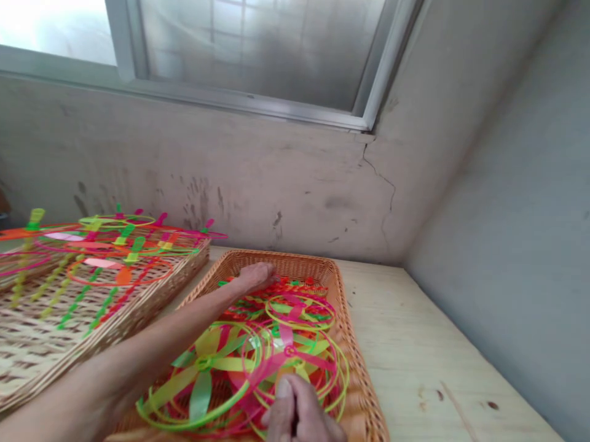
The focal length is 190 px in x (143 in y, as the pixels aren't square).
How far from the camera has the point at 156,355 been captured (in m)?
0.18

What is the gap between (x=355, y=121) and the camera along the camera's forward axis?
540 millimetres

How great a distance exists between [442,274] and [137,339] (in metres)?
0.71

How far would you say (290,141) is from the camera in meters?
0.52

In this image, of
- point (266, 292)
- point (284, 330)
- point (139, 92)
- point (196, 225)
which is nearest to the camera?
point (284, 330)

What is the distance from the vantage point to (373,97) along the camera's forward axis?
518 millimetres

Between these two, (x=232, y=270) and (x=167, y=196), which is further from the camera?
(x=167, y=196)

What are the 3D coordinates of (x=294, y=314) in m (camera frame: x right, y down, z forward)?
(0.000, 0.222, 0.344)

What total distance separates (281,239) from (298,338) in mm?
417

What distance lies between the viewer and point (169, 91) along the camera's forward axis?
47.5 centimetres

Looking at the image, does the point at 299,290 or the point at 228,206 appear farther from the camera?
the point at 228,206

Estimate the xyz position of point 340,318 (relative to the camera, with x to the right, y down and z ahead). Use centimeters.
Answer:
(8.2, 23.4, 34.5)

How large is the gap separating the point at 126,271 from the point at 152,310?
122 mm

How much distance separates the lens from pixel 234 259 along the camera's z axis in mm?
517

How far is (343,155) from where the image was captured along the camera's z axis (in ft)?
1.78

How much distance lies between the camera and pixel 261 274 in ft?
1.28

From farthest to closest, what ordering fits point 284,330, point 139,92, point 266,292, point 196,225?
point 196,225 → point 139,92 → point 266,292 → point 284,330

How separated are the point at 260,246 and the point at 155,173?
43.2 cm

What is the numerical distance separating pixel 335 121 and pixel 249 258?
1.829 feet

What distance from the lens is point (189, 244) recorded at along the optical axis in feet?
1.82

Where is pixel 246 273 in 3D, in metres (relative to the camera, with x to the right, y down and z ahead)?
(-0.098, 0.142, 0.393)

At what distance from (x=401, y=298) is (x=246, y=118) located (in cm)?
75.4

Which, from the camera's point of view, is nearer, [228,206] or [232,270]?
[232,270]
